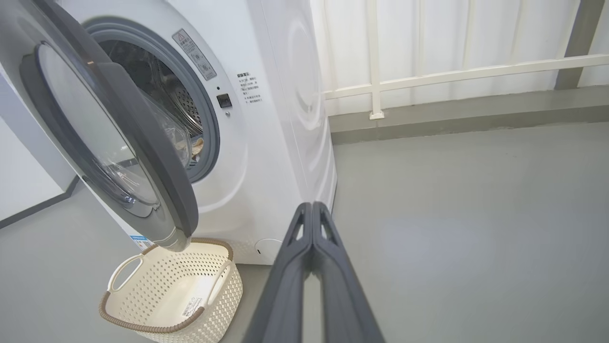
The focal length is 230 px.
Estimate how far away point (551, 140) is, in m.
0.795
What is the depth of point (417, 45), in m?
0.945
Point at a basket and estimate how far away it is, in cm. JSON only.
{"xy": [142, 326], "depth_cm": 40.0}
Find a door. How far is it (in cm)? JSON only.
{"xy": [142, 143], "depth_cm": 24.7}
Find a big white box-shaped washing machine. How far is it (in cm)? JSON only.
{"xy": [266, 167], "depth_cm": 42.5}
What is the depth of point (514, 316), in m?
0.392
